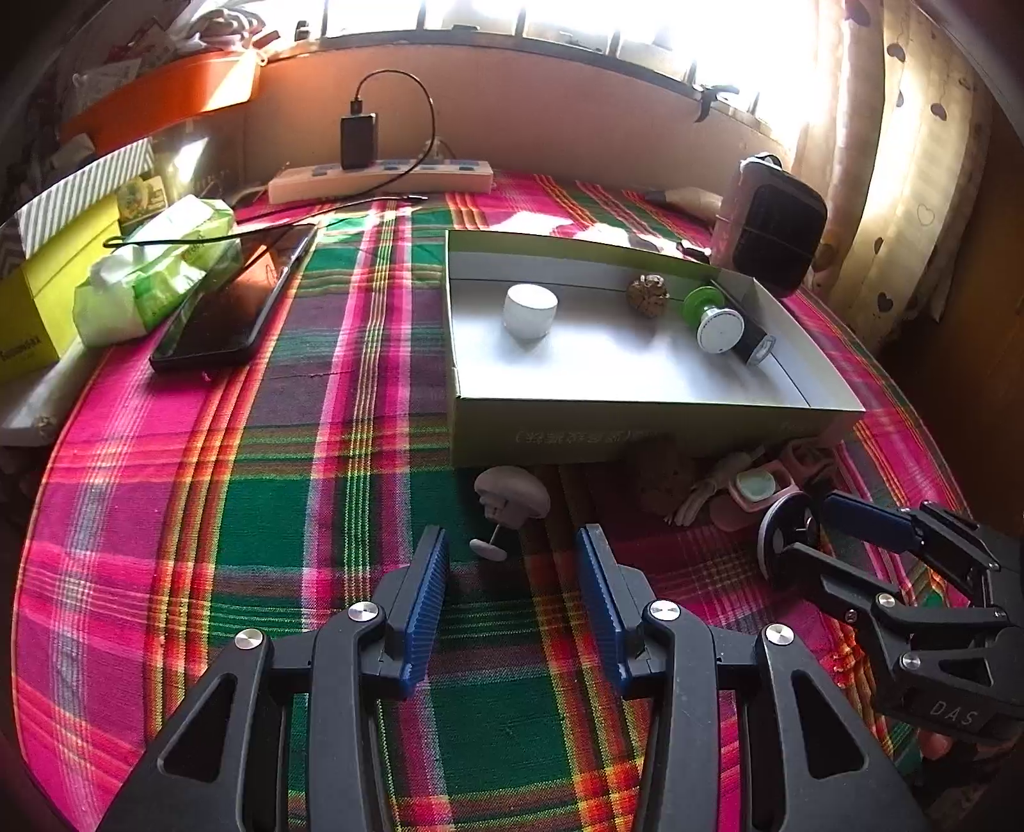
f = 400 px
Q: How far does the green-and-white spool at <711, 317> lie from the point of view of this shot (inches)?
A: Approx. 8.1 in
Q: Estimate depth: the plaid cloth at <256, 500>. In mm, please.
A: Approx. 124 mm
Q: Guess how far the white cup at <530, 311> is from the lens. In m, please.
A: Approx. 0.189 m
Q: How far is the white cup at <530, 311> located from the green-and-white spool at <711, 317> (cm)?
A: Approx. 11.0 cm
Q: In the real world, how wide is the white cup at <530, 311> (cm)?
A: Approx. 2.7 cm
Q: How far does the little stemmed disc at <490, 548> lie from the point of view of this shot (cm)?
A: Approx. 11.9 cm
